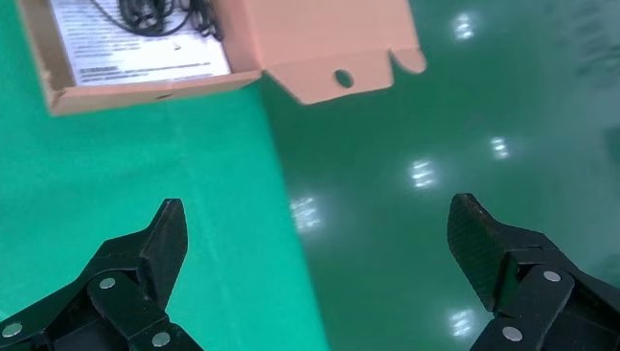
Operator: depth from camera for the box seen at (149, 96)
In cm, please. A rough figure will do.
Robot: 35 centimeters.
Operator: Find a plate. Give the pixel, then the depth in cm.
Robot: I don't see a plate.
